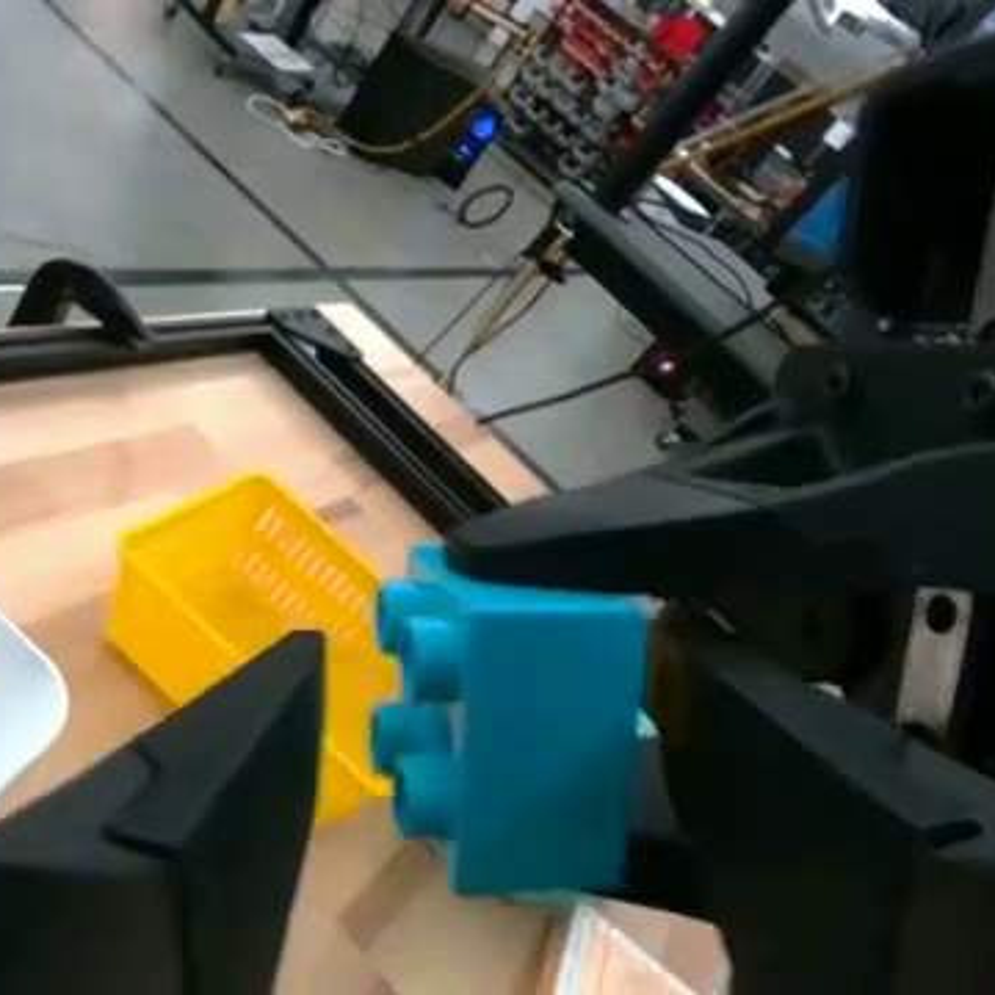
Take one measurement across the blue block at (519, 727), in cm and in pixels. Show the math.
Physical size ~ 2.8 cm
Endpoints: (378, 712), (636, 740)
Apparent size = sqrt((636 - 378)**2 + (740 - 712)**2) = 260 px
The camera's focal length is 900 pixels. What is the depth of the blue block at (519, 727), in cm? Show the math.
Distance from the camera = focal length * physical size / apparent size = 900 * 2.8 / 260 = 9.7 cm
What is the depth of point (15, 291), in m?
2.235
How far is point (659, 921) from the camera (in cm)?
46.8
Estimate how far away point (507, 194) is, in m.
5.584
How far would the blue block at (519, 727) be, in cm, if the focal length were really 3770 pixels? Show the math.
Distance from the camera = focal length * physical size / apparent size = 3770 * 2.8 / 260 = 40.6 cm
